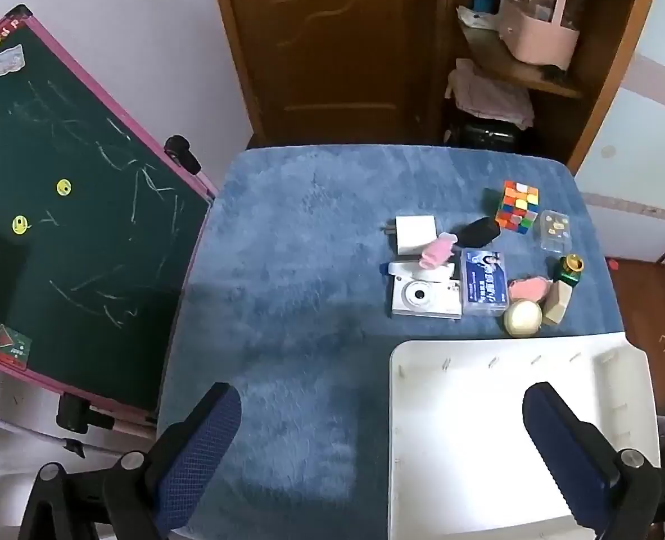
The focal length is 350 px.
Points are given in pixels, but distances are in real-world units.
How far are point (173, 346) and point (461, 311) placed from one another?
1.300ft

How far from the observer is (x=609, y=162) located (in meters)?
0.74

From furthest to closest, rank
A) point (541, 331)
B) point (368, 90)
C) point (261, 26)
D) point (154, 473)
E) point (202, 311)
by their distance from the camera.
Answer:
point (368, 90) → point (261, 26) → point (202, 311) → point (541, 331) → point (154, 473)

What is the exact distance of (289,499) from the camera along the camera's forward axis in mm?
331

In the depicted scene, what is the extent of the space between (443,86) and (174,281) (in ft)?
4.11

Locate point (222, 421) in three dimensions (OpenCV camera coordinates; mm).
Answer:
(-35, 45, 95)

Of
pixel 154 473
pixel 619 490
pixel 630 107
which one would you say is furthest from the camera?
pixel 630 107

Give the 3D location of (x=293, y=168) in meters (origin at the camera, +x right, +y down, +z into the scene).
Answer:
(-0.073, -0.180, 0.597)

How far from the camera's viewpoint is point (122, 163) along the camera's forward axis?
54.3 centimetres

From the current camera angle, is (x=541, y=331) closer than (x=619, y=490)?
No

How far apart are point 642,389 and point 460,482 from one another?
0.811 feet

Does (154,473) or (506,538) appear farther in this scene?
(506,538)

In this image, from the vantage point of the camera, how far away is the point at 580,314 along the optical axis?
1.288 feet

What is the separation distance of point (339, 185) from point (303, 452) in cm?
40.5

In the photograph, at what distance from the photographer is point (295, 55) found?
4.157ft

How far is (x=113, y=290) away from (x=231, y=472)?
0.36m

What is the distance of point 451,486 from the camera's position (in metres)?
0.32

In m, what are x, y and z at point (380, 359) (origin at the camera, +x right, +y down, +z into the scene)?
(0.057, 0.109, 0.406)

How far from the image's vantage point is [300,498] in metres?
0.33

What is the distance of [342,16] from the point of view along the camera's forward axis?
108.4 centimetres

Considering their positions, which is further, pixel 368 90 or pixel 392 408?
pixel 368 90

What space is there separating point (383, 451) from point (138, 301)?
486 millimetres

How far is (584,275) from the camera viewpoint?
422mm
